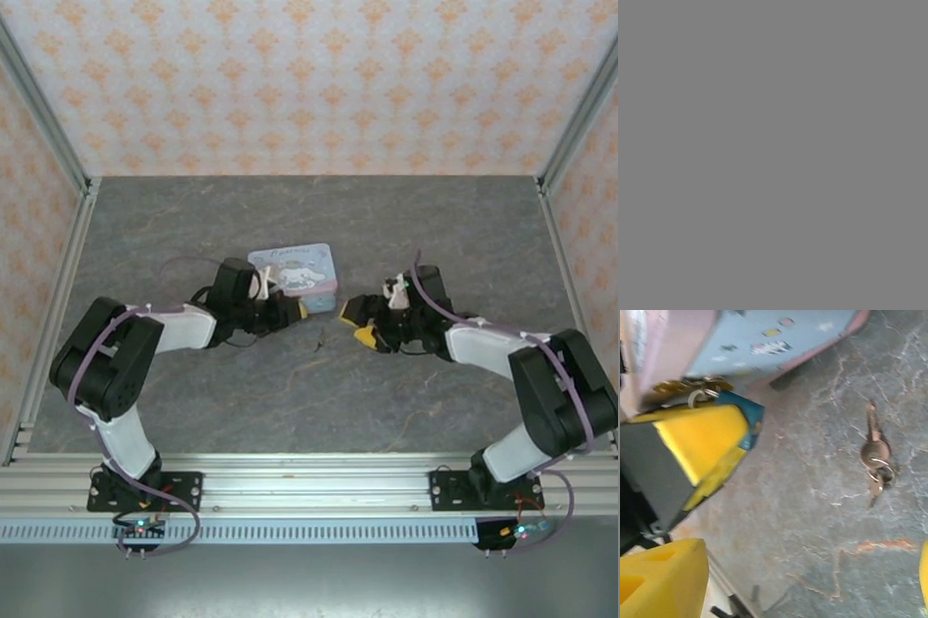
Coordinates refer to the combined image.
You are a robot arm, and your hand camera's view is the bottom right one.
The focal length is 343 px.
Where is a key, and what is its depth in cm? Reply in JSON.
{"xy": [875, 453], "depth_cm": 17.0}
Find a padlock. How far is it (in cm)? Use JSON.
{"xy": [742, 408], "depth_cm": 17.0}
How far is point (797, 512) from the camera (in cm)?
26.7
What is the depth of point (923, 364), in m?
0.133
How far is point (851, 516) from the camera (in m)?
0.203
